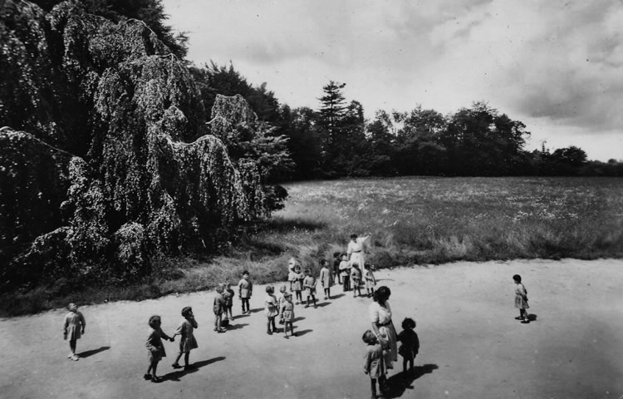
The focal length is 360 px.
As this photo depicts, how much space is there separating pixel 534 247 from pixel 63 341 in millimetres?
16636

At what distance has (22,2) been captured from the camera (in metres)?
10.5

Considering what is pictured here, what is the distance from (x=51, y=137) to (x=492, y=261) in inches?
639

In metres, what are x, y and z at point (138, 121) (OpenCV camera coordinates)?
(-5.65, -2.53, 11.62)

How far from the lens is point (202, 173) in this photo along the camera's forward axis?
39.6 ft

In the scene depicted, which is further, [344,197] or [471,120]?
[471,120]

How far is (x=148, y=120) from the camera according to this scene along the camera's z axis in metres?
11.6

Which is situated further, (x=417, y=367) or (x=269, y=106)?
(x=269, y=106)

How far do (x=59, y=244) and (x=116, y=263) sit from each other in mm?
1738

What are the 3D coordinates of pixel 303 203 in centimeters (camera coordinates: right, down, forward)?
(-63, 30, 2823)

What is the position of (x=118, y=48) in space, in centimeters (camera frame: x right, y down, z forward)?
(-695, -542, 1282)

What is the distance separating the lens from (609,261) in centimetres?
1398

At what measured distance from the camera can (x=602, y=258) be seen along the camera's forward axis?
1438cm

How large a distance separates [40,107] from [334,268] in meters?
10.2

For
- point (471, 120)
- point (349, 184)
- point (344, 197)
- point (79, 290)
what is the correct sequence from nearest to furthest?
1. point (79, 290)
2. point (344, 197)
3. point (349, 184)
4. point (471, 120)

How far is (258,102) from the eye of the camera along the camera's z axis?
35.0 metres

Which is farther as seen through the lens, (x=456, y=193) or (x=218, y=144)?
(x=456, y=193)

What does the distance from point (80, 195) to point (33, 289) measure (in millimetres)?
3276

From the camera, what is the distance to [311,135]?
54.7 metres

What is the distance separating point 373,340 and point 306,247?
30.6ft

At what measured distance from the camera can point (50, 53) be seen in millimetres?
11156

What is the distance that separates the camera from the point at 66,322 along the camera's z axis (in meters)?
7.48

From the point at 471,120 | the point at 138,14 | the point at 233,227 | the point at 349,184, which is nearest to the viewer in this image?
the point at 233,227
